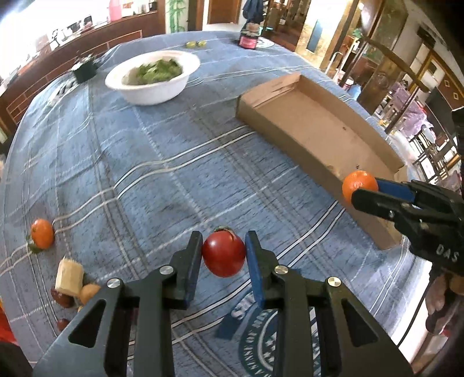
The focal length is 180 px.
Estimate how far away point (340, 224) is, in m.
0.184
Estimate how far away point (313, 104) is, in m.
0.297
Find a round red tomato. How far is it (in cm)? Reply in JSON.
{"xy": [224, 255], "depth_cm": 10.8}
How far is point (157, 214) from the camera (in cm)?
16.5
